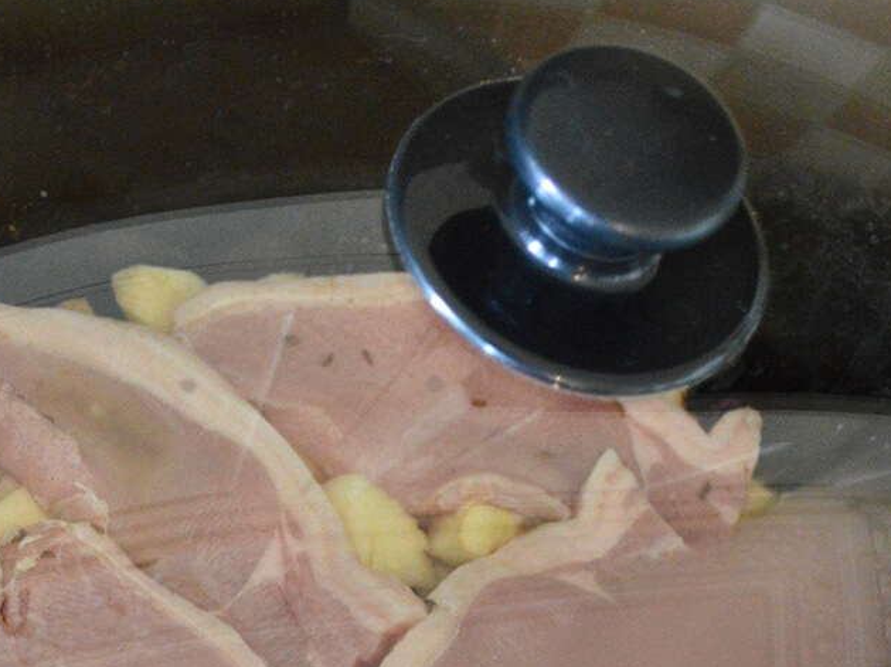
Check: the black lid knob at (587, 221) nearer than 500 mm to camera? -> yes
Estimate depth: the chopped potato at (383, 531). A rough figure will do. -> approx. 368 mm
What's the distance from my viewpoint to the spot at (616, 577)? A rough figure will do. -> approx. 360 mm
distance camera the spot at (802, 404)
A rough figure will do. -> approx. 378 mm
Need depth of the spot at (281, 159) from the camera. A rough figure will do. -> approx. 395 mm
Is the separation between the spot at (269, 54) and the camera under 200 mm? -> no
